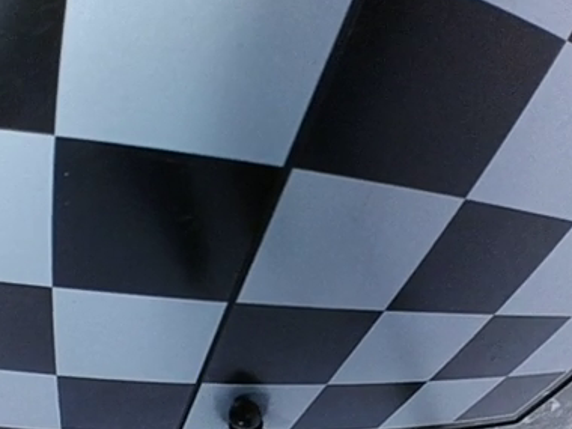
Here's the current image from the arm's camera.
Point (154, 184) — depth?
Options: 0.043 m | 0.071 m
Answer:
0.071 m
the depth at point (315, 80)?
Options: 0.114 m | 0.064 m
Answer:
0.064 m
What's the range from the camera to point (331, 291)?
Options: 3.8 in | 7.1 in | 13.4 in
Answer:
3.8 in
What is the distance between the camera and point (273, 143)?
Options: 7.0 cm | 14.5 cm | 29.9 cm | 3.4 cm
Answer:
7.0 cm
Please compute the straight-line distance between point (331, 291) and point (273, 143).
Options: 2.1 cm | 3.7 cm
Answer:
3.7 cm
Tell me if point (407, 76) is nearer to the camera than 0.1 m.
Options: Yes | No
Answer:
Yes
